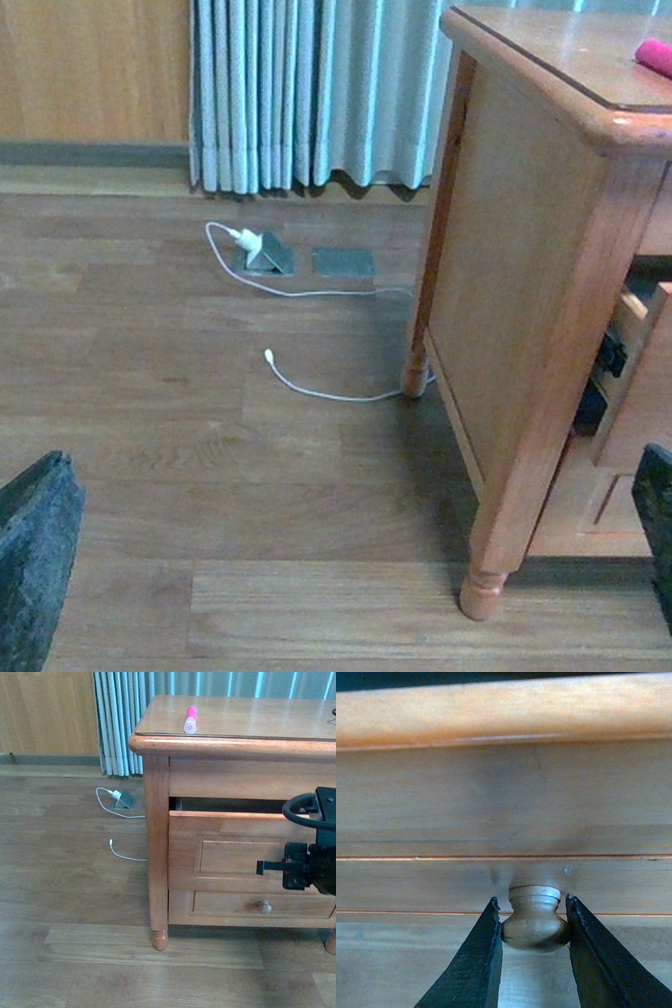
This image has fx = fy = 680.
Input: How far from the camera would you say the floor at 82,419 is? Use millimeters. A rough figure will do. Return JSON.
Output: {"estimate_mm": 896}
Input: How far from the camera would you say the point at 559,348 is? Use millimeters. A rough figure will do. Return JSON.
Output: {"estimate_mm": 484}
Input: How far from the camera would you say the point at 531,422 is? Use millimeters. A rough figure will do. Return JSON.
Output: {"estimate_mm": 524}
